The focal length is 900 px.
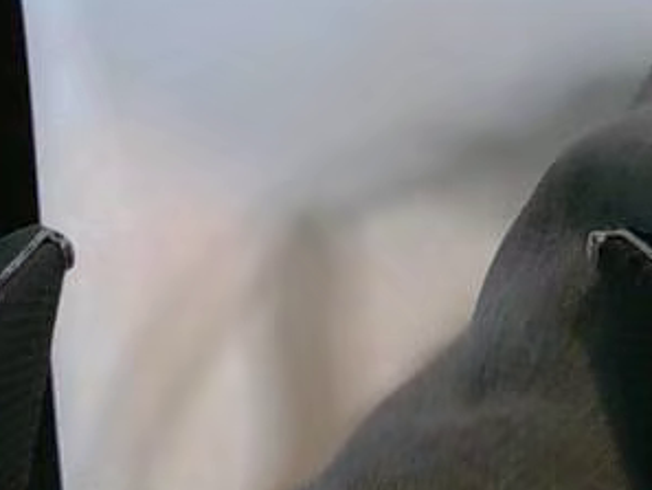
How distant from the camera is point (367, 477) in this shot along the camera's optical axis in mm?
127

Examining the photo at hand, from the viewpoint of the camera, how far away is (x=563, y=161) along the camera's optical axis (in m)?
0.142

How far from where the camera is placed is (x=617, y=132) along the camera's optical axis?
0.129m

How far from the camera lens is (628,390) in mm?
105

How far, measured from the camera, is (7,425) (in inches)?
3.41

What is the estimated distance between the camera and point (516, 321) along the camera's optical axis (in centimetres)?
13.0

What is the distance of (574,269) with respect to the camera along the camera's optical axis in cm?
12.4

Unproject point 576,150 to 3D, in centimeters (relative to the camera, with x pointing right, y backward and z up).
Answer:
(3.9, -13.9, 1.5)

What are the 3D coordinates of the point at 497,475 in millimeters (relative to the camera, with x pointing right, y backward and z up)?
(20, -111, -27)

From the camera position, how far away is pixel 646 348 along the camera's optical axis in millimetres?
101

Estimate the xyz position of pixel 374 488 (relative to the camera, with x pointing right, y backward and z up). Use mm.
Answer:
(6, -123, -32)

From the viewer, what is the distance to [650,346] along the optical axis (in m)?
0.100
